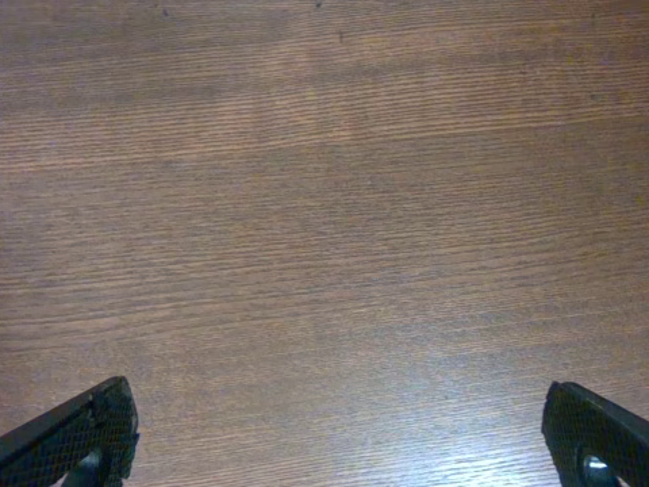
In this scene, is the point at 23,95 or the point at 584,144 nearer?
the point at 23,95

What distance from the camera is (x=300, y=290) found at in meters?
0.27

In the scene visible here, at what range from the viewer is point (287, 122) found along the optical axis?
279mm

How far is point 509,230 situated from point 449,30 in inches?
5.52

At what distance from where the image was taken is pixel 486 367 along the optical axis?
0.28 metres

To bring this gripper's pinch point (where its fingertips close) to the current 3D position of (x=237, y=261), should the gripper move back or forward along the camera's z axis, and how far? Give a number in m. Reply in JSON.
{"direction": "forward", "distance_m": 0.176}

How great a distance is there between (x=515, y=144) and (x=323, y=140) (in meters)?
0.13

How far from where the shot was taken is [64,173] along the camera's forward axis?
268 mm

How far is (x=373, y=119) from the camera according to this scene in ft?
0.93

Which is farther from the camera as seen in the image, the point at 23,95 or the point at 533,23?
the point at 533,23

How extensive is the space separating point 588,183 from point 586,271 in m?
0.06

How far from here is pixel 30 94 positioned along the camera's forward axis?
270mm

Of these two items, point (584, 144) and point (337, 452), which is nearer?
point (337, 452)

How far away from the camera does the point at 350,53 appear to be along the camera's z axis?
0.28 metres

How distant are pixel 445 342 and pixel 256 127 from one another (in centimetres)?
18.1

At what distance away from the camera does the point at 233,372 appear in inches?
10.46

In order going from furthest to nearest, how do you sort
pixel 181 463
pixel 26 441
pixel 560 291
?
pixel 560 291
pixel 181 463
pixel 26 441

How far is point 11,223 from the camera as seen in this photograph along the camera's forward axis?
26.4 cm

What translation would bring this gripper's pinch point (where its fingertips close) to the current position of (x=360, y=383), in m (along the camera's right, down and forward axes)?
(0.018, 0.052, 0.175)

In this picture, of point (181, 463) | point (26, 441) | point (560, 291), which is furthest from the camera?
point (560, 291)

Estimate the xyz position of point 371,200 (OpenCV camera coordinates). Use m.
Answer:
(0.030, -0.027, 0.278)

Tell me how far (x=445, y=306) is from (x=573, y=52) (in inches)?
7.85

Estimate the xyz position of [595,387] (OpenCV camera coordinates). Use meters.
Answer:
(0.179, 0.095, 0.279)

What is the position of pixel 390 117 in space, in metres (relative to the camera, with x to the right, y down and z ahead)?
(0.043, -0.082, 0.283)

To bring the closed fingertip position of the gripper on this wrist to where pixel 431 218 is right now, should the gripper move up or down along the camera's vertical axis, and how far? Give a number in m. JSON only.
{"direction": "up", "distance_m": 0.051}

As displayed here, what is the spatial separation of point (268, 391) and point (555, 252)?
0.20 m

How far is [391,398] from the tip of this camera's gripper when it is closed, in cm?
19.0
